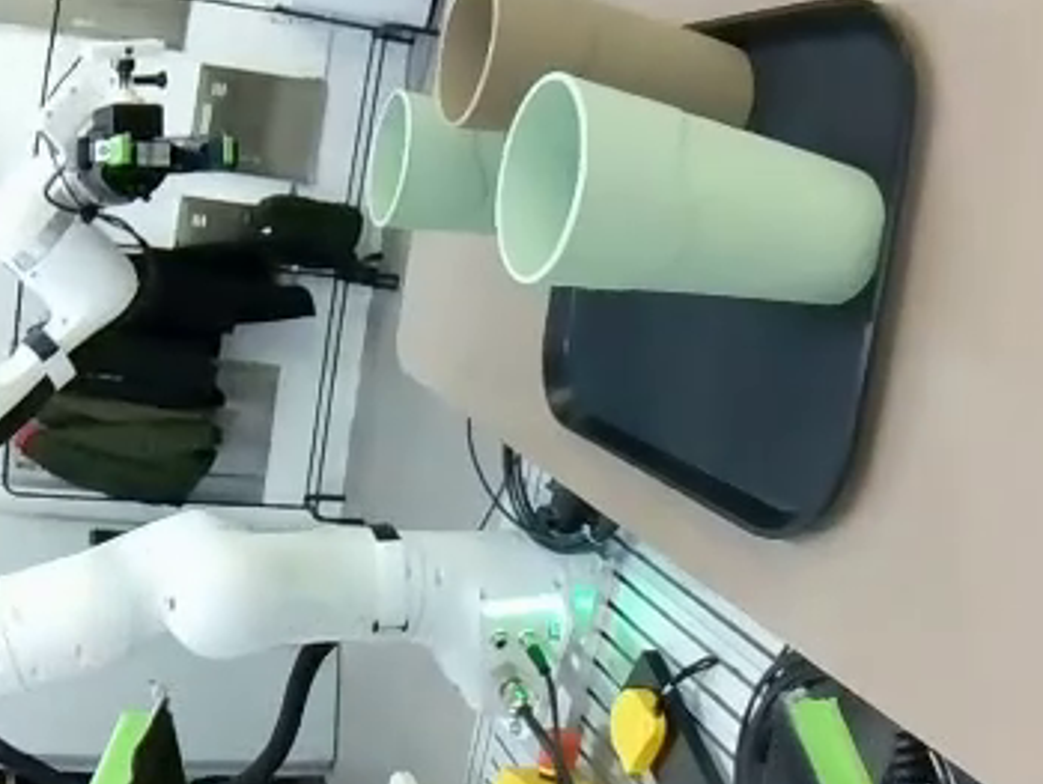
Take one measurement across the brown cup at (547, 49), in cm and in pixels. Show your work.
Actual size ≈ 16.2 cm
Edge pixels: (442, 49), (737, 49)
Size in the image = 737 - 442 = 295 px
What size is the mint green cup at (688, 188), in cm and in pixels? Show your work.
Actual size ≈ 17.2 cm
Edge pixels: (500, 176), (881, 201)
Size in the image = sqrt((881 - 500)^2 + (201 - 176)^2) = 382 px
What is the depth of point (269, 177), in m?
4.143
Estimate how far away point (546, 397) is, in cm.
74.7
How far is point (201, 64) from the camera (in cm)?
398.1
